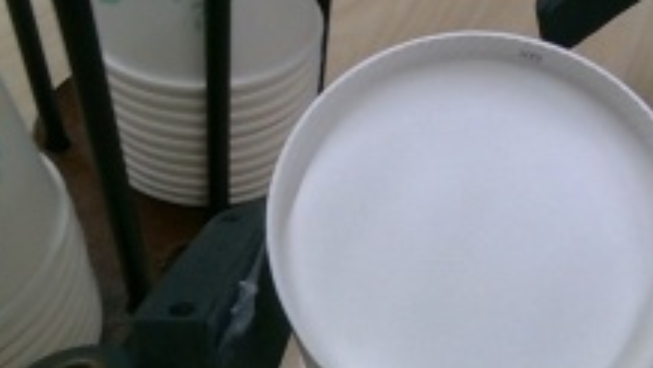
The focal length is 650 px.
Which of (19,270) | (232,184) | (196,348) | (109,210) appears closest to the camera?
(196,348)

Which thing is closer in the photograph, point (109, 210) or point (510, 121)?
point (510, 121)

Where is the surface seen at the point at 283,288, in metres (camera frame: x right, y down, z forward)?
(-0.005, 0.012, 0.075)

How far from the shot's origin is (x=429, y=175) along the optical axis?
0.082m

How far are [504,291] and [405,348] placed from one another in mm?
14

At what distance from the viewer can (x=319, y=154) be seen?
85 mm

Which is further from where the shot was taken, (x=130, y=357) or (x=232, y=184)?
(x=232, y=184)

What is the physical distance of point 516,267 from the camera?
0.253ft

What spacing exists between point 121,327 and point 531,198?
0.141 m

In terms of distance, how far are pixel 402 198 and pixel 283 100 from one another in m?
0.123

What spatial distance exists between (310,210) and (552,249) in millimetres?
31

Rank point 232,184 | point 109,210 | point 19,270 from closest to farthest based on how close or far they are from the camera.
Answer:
point 19,270 < point 109,210 < point 232,184

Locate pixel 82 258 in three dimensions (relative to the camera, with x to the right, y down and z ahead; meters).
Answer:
(-0.059, 0.019, 0.166)

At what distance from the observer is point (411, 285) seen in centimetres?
7.8

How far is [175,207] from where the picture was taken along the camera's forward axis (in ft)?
0.714

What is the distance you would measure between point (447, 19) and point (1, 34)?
0.207m

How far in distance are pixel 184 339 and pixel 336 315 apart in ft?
0.058

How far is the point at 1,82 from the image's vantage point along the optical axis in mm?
132

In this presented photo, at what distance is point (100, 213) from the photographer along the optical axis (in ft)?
0.701

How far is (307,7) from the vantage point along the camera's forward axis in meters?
0.192

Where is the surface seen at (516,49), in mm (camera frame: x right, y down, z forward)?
(25, -18, 84)

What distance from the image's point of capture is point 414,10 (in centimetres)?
33.9

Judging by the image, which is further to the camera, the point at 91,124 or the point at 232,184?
the point at 232,184
